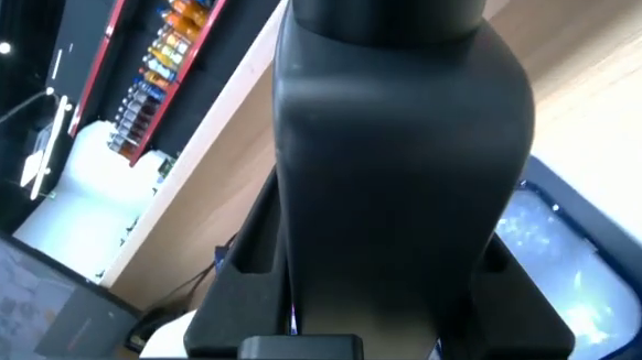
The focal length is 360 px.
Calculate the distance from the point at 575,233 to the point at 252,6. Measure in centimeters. 198.6 centimeters
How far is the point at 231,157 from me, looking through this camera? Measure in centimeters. 50.4 centimeters
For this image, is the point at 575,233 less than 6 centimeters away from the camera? no
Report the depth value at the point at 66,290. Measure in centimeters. 56.3 centimeters
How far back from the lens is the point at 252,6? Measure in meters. 1.840 meters
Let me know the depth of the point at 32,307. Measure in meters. 0.585 meters
